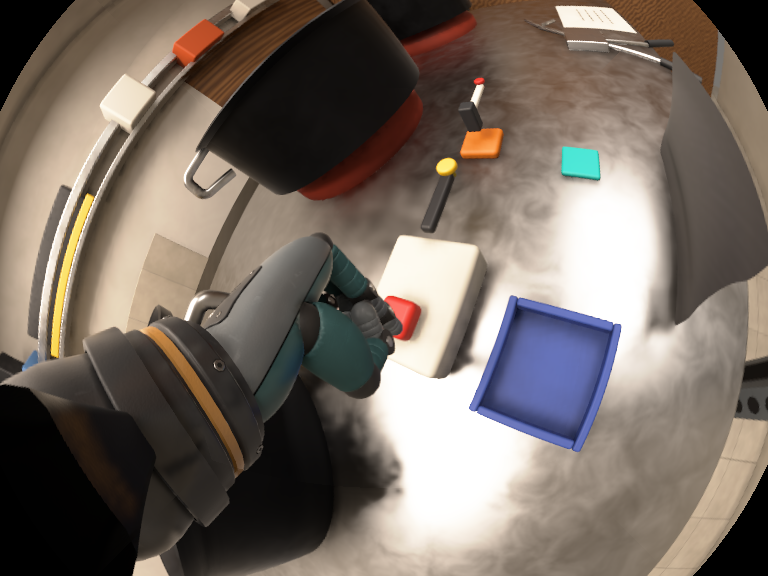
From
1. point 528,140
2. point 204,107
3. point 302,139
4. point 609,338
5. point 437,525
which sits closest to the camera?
point 609,338

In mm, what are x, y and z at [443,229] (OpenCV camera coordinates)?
(90, -88, 371)

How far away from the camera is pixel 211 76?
0.752 metres

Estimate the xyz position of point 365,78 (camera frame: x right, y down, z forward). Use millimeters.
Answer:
(-32, -360, 334)

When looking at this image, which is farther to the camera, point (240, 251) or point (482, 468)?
point (240, 251)

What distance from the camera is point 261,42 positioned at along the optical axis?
842 mm

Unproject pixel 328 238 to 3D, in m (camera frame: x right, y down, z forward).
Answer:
(-0.032, -0.028, 0.142)

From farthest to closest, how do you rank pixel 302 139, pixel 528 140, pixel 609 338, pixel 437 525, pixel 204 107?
pixel 204 107 > pixel 302 139 > pixel 528 140 > pixel 437 525 > pixel 609 338

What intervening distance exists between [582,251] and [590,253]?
0.011 metres

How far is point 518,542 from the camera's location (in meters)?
0.159

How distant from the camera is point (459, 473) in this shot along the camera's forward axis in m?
0.239

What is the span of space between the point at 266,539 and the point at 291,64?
685 mm

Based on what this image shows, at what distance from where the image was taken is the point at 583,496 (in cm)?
14.7

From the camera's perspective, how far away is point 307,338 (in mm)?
93

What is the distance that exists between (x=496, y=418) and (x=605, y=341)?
0.469 feet

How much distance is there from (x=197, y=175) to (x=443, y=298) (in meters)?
1.279

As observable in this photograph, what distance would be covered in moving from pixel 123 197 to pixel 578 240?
1.495 meters

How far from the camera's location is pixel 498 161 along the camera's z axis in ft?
1.155

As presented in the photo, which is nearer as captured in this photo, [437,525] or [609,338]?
[609,338]

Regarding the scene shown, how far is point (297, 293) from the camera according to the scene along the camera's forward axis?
0.314ft

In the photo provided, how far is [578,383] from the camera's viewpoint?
19.6 centimetres

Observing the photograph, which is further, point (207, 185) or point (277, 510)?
point (207, 185)

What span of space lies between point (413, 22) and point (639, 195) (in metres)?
0.907
